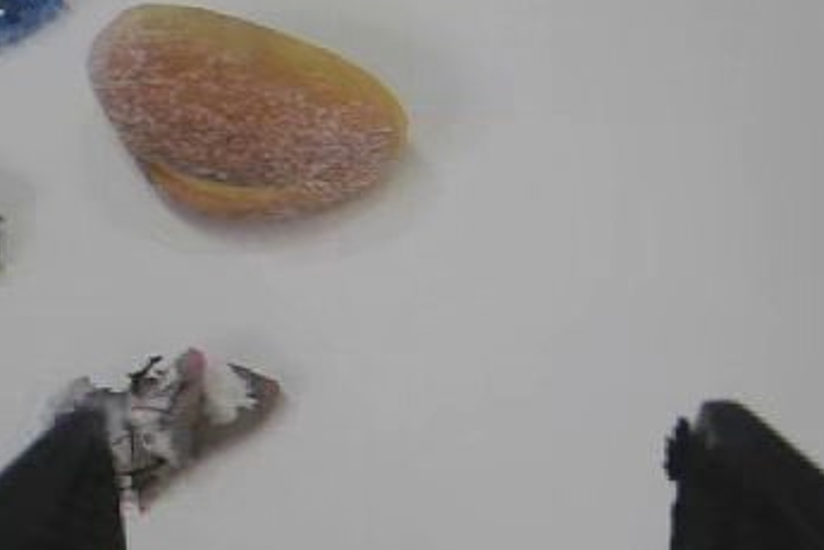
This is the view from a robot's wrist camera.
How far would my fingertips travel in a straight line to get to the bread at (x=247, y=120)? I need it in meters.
0.263 m
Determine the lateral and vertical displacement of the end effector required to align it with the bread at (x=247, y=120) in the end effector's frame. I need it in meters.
0.042 m left, then 0.060 m down
